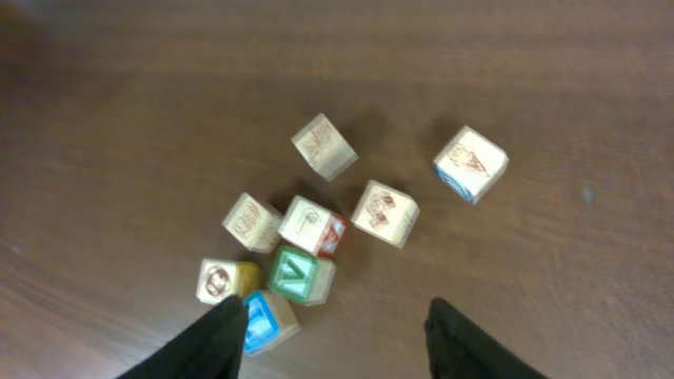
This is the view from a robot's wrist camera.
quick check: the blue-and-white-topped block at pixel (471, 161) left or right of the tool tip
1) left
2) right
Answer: 2
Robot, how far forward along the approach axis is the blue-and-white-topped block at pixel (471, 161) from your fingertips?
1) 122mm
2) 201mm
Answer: 1
